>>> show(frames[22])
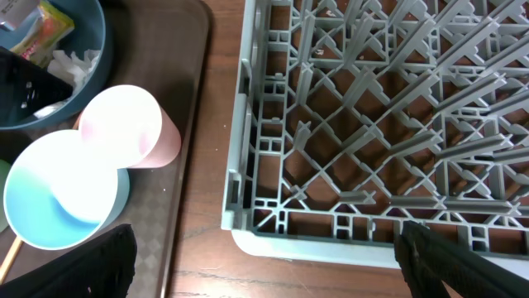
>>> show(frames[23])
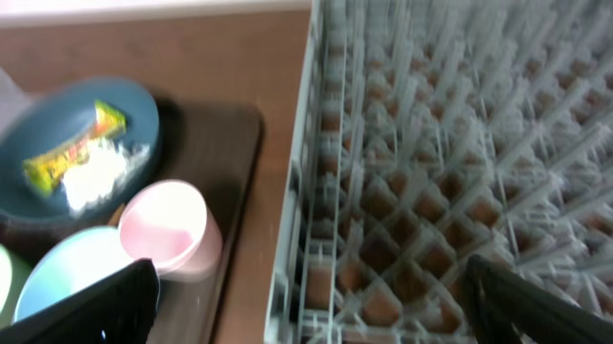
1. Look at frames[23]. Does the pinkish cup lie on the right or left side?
Left
